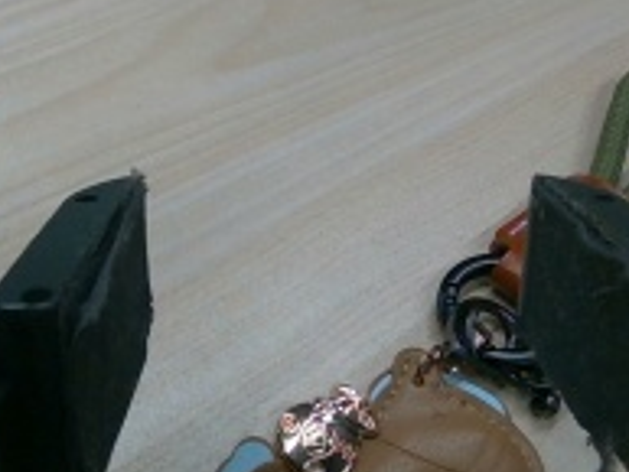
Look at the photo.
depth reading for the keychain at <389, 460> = 12.9 centimetres
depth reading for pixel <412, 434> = 13.2 centimetres
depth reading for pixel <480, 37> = 21.9 centimetres
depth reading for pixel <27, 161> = 16.5 centimetres
